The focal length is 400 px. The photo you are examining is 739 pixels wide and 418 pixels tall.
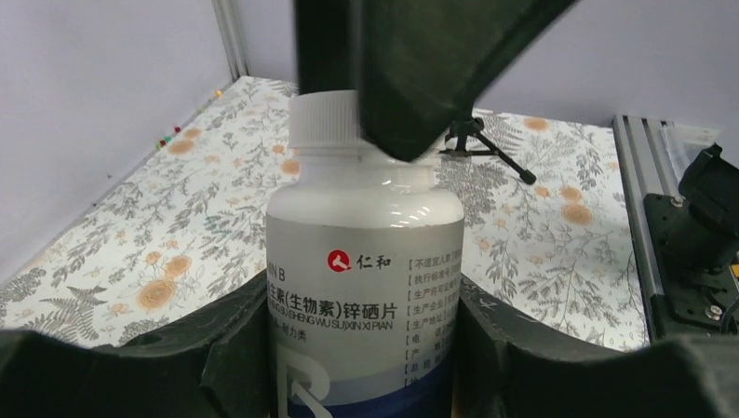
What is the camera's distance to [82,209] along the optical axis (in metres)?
0.562

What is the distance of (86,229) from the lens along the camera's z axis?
528 millimetres

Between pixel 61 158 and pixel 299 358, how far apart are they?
0.599m

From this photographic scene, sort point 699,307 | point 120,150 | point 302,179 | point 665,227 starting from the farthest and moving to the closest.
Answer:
point 120,150 > point 665,227 > point 699,307 > point 302,179

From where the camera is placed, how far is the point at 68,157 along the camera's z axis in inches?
21.09

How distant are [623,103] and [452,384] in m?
0.746

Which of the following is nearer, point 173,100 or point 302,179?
point 302,179

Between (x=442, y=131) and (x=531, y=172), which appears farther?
(x=531, y=172)

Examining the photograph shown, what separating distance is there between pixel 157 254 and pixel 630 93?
767 millimetres

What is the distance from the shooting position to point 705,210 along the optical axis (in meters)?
0.401

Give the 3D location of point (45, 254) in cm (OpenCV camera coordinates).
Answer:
(-40.9, 5.8, 49.7)

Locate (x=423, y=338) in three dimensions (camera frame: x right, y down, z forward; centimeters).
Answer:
(1.2, 2.9, 8.9)

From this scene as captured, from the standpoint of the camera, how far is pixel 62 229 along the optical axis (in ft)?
1.745

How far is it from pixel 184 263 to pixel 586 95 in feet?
2.261

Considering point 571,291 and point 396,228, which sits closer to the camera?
point 396,228

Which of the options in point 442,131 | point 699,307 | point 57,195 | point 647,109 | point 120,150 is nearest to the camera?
point 442,131

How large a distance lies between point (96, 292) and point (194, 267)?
111 mm

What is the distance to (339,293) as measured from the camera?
0.084m

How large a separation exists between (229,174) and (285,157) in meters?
0.088

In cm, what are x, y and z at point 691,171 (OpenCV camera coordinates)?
(32.6, -3.8, 40.3)

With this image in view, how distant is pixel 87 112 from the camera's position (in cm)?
55.0

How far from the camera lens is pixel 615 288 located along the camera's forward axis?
44.6 cm

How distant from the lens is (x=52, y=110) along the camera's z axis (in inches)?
19.89
